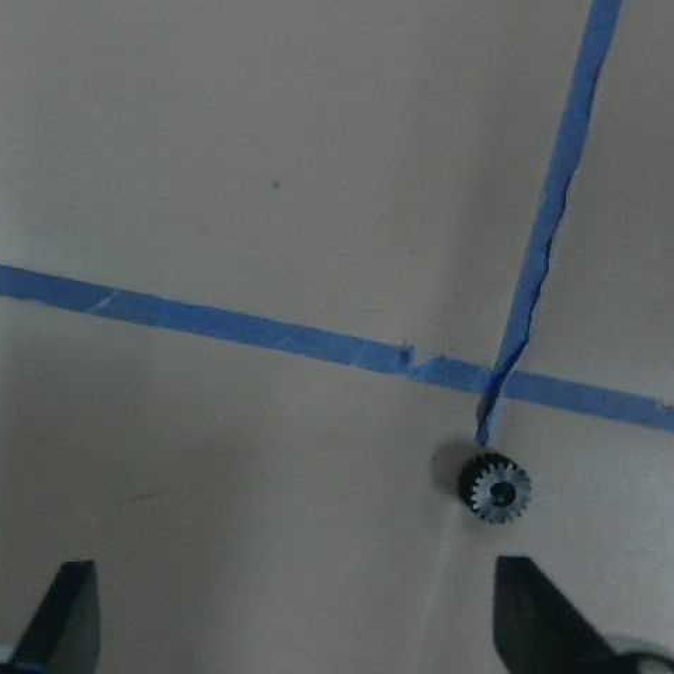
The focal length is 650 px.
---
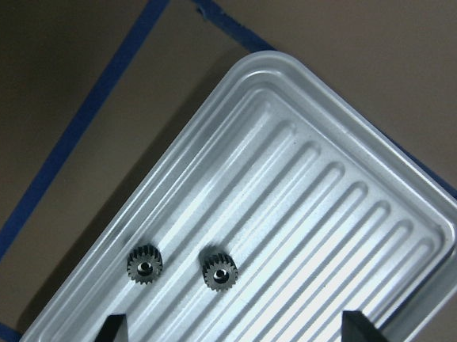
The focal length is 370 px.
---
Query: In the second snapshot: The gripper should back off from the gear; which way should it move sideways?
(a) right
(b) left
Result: a
